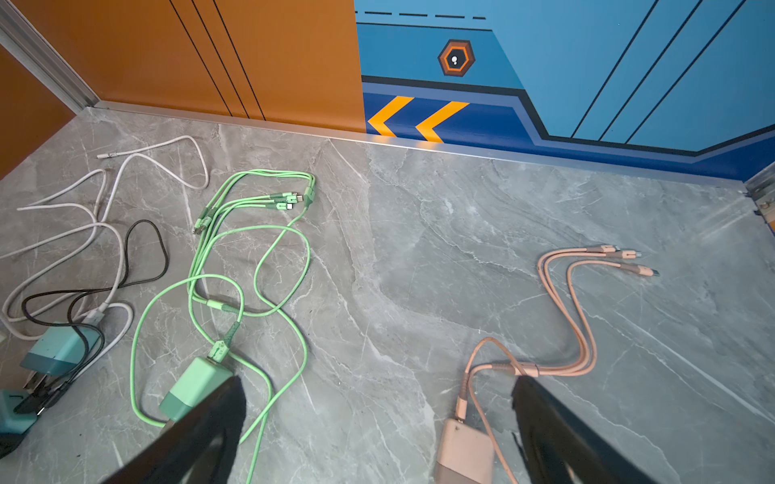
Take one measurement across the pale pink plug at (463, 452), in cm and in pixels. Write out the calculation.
Real size ≈ 4.4 cm
Edge pixels: (438, 451), (494, 455)
Size in the image = √((494 − 438)² + (455 − 451)²) = 56 px
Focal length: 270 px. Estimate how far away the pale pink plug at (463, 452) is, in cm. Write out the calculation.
Depth = focal length × real size / size in the image = 270 × 4.4 / 56 = 21.2 cm
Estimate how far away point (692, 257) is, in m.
0.321
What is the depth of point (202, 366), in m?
0.250
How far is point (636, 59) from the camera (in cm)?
31.8
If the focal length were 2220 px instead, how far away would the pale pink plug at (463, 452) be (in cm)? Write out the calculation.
Depth = focal length × real size / size in the image = 2220 × 4.4 / 56 = 174.4 cm
